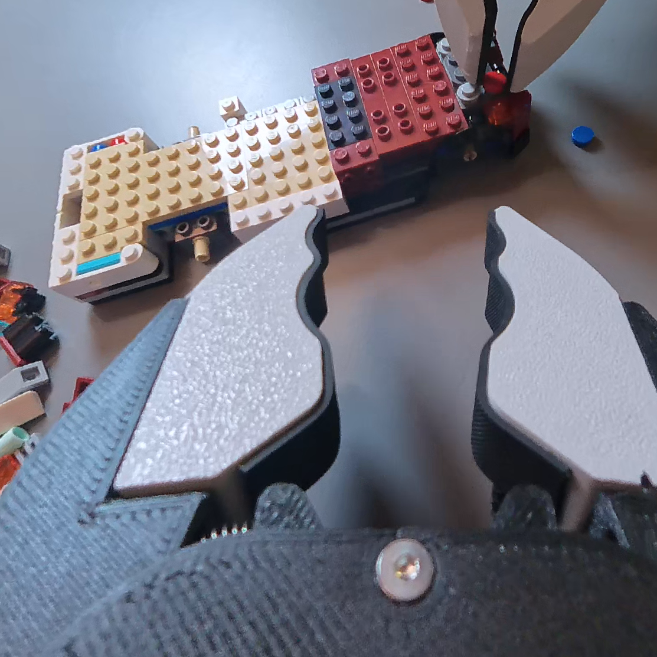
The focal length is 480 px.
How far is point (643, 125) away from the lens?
151mm

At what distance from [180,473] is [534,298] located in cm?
6.6

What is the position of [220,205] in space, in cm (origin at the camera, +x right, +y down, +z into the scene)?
(-3.8, -4.7, 17.8)

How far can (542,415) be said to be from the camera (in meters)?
0.070

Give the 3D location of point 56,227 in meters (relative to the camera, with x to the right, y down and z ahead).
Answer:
(-0.097, -0.040, 0.191)

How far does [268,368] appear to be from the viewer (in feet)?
0.271

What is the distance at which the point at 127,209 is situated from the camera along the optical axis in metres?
0.182

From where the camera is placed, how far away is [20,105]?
25.4 cm

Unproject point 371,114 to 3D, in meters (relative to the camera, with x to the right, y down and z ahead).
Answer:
(0.016, -0.077, 0.157)

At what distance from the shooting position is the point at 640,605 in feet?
0.159

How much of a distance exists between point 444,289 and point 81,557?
122mm

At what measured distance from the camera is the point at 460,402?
0.148 meters

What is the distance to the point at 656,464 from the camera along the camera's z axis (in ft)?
0.203

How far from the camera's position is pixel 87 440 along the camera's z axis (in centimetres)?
7.7
